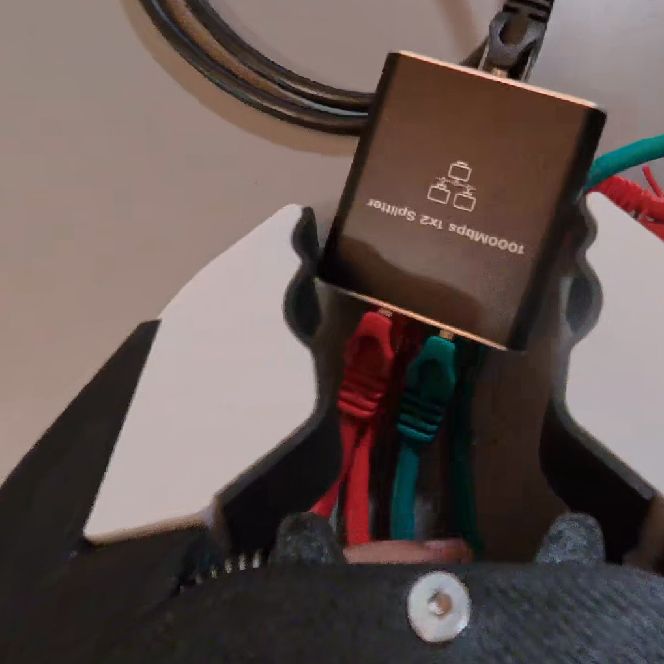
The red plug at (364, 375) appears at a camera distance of 5.3 inches.
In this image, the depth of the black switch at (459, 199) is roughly 4.3 inches.
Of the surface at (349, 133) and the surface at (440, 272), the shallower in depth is the surface at (440, 272).
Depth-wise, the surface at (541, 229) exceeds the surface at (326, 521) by 1.5 inches.
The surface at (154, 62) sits 6.2 inches from the camera.
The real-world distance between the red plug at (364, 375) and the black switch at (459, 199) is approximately 2.0 inches.
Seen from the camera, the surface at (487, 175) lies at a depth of 4.2 inches.
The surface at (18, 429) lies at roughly 6.3 inches from the camera.
